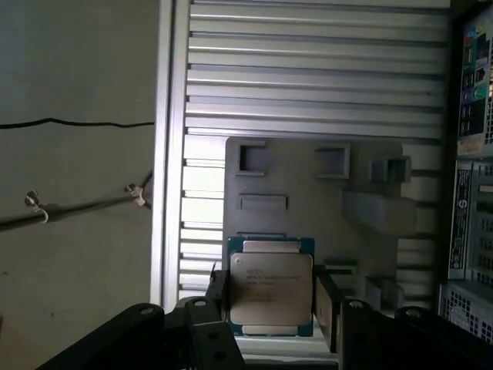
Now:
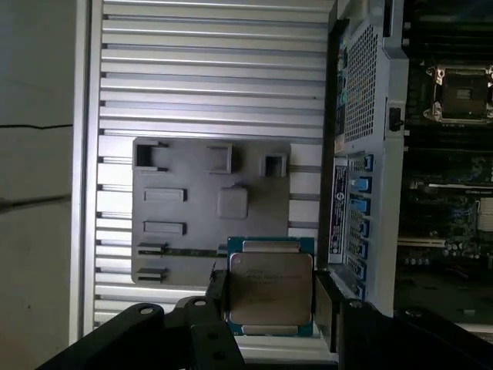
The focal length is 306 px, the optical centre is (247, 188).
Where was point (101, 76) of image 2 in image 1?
[187, 68]
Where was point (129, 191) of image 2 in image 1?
[219, 198]
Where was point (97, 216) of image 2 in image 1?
[181, 227]
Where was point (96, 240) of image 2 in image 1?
[180, 254]
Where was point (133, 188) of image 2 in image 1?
[225, 195]
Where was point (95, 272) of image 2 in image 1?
[179, 289]
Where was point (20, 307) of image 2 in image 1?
[41, 315]
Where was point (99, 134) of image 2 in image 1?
[185, 133]
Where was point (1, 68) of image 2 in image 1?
[24, 67]
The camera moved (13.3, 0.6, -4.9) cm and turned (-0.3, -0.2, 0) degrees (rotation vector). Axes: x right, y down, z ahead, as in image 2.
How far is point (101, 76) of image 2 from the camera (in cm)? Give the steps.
Same point in image 1: (187, 68)
Lens distortion: small
Corrected for the turn = (187, 68) rotated by (0.3, 0.2, 0) degrees = (188, 66)
Disparity in x = 188 − 101 = 87 px
Pixels from centre = 188 − 247 = -59 px
Depth = (focal length × move right − pixels from centre × move ahead) ÷ disparity = (306 × 13.3 − (-59) × (-4.9)) ÷ 87 = (4069.8 − 289.1) ÷ 87 = 3780.7 ÷ 87 = 43.5 cm
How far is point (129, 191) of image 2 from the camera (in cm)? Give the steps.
Same point in image 1: (219, 198)
Lens distortion: small
Corrected for the turn = (219, 198) rotated by (0.3, 0.2, 0) degrees = (220, 196)
Disparity in x = 220 − 129 = 91 px
Pixels from centre = 220 − 247 = -27 px
Depth = (focal length × move right − pixels from centre × move ahead) ÷ disparity = (306 × 13.3 − (-27) × (-4.9)) ÷ 91 = (4069.8 − 132.3) ÷ 91 = 3937.5 ÷ 91 = 43.3 cm
